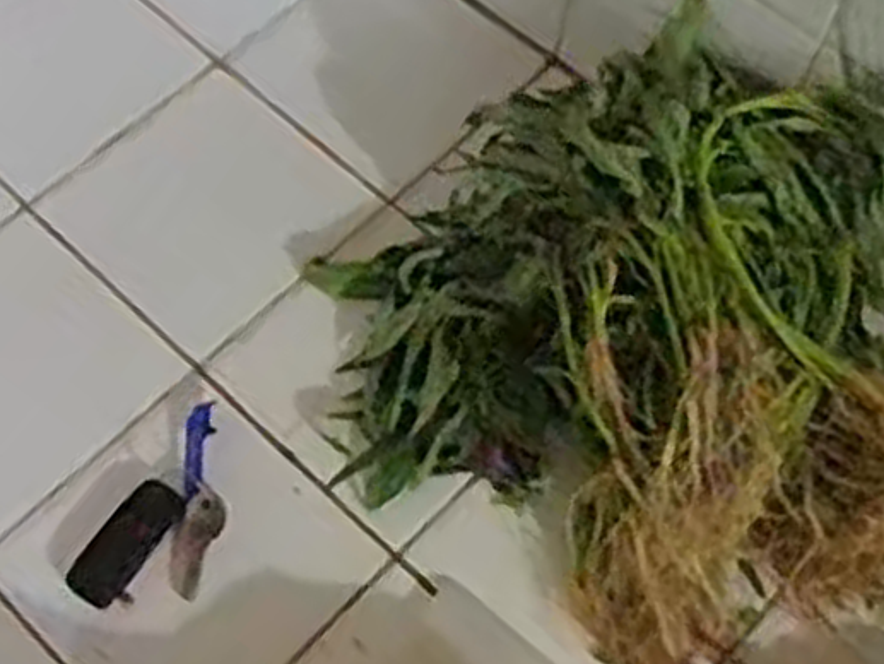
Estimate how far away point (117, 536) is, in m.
0.664
